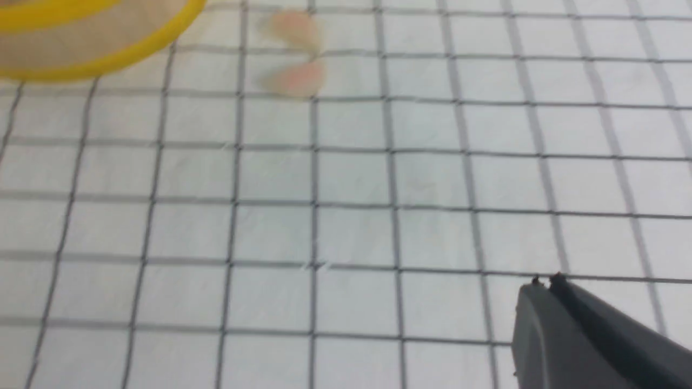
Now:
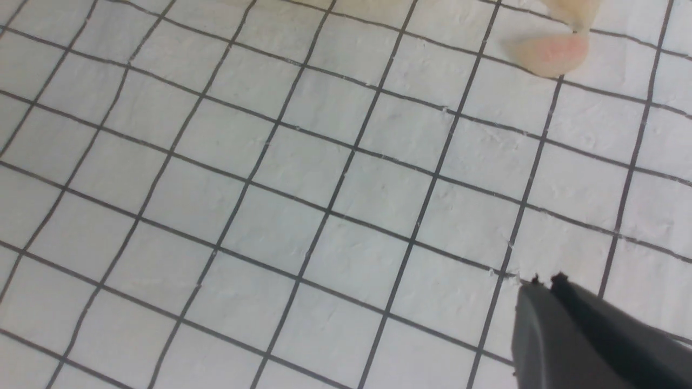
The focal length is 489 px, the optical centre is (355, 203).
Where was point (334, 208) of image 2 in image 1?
[148, 256]
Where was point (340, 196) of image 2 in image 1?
[152, 244]
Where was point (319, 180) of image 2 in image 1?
[127, 236]
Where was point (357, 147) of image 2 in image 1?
[154, 198]
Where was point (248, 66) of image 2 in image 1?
[29, 155]
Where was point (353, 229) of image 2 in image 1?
[173, 270]
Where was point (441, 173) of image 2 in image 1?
[239, 199]
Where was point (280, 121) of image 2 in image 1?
[74, 195]
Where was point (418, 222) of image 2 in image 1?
[230, 245]
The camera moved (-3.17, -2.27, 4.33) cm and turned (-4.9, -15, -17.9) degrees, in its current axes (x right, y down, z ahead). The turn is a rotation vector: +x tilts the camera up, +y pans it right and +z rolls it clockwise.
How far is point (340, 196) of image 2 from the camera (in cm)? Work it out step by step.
In image 1: (152, 244)
Lens distortion: small
Corrected for the turn = (152, 244) rotated by (4.9, 15, 17.9) degrees = (292, 160)
Shift in x = 292 − 340 = -48 px
Pixels from centre = 292 − 355 = -63 px
Depth = (focal length × move right − pixels from centre × move ahead) ÷ shift = (489 × (-3.17) − (-63) × 4.33) ÷ (-48) = (-1550.13 − (-272.79)) ÷ (-48) = -1277.34 ÷ (-48) = 26.6 cm
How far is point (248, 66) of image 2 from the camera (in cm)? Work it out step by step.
In image 1: (29, 155)
Lens distortion: small
Corrected for the turn = (29, 155) rotated by (4.9, 15, 17.9) degrees = (216, 51)
Shift in x = 216 − 248 = -32 px
Pixels from centre = 216 − 355 = -139 px
Depth = (focal length × move right − pixels from centre × move ahead) ÷ shift = (489 × (-3.17) − (-139) × 4.33) ÷ (-32) = (-1550.13 − (-601.87)) ÷ (-32) = -948.26 ÷ (-32) = 29.6 cm
